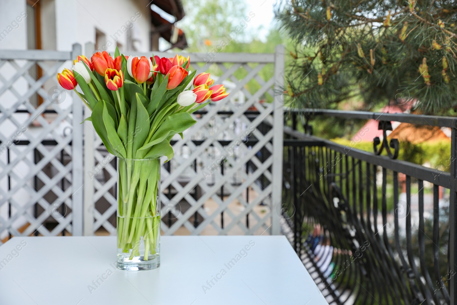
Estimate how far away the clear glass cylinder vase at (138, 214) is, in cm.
96.6
